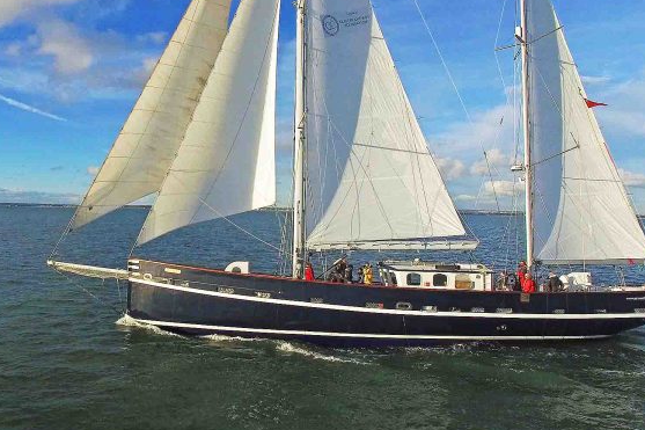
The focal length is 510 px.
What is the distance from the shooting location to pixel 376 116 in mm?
21821

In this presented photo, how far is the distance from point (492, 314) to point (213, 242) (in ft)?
165

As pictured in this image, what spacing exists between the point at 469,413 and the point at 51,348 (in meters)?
15.6

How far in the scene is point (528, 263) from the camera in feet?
75.6

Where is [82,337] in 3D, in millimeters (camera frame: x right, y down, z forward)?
(-9993, 5116, 21204)

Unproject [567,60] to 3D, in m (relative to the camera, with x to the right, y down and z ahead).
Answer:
(11.25, -7.06, 23.28)

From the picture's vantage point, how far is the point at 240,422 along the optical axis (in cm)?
1412

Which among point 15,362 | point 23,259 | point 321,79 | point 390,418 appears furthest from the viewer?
point 23,259

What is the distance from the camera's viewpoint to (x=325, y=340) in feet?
66.8

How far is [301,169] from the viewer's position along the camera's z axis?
2112 cm

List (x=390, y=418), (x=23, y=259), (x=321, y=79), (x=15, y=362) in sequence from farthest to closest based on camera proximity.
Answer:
(x=23, y=259), (x=321, y=79), (x=15, y=362), (x=390, y=418)

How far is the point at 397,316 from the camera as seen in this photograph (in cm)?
2038

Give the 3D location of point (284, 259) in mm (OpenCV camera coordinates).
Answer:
(-1622, 1866, 21566)

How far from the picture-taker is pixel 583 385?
1768 centimetres

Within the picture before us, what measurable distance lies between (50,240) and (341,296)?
196 ft

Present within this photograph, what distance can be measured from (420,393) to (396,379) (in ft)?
4.00

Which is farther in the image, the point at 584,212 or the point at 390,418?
the point at 584,212

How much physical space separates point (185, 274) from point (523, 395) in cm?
1298

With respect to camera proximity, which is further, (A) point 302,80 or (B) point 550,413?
(A) point 302,80

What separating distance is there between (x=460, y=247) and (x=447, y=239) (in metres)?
0.96

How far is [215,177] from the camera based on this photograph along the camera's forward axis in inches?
801

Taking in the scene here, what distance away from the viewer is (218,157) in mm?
20283

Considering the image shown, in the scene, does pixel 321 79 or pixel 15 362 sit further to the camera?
pixel 321 79
